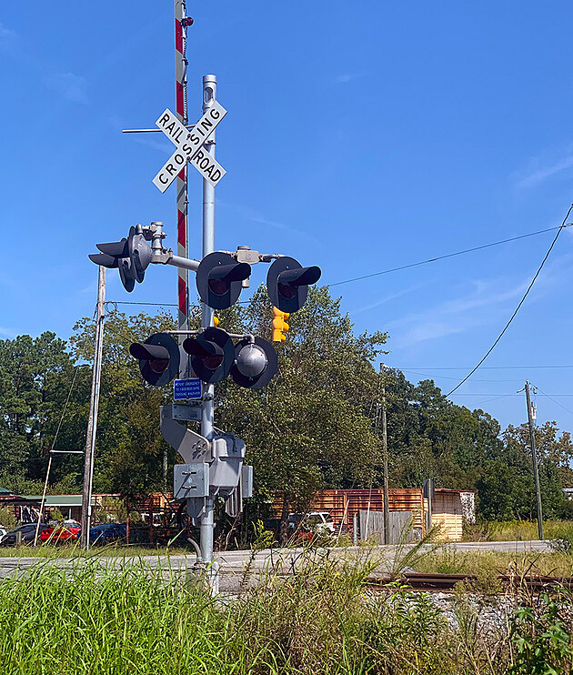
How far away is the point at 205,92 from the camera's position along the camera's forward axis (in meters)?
9.31

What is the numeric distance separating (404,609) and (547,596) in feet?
5.04

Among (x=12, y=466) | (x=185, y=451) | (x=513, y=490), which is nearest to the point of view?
(x=185, y=451)

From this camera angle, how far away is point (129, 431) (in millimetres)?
37594

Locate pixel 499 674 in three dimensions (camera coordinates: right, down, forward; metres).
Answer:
(1.33, 2.11, 4.98)

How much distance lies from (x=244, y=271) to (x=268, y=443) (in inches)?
876

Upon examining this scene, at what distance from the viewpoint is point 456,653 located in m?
5.30

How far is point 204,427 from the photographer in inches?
327

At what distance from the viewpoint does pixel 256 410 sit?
29453 millimetres

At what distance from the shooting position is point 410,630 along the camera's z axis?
18.8 ft

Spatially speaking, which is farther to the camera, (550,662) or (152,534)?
(152,534)

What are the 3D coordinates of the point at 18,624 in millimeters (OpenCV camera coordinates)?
(-1886, 2021, 5609)

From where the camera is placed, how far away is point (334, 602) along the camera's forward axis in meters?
6.39

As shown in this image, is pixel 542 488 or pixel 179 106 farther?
pixel 542 488

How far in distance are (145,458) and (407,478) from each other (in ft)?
114

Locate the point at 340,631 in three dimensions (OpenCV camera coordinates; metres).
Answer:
(0.41, 2.22, 6.00)

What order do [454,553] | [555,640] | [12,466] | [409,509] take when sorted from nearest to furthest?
1. [555,640]
2. [454,553]
3. [409,509]
4. [12,466]

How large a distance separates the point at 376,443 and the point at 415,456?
4406cm

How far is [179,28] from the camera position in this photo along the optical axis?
10180 mm

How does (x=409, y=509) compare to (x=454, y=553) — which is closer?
(x=454, y=553)

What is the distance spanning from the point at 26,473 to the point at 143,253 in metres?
76.9

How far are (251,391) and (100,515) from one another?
14.1 m

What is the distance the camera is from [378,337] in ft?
129
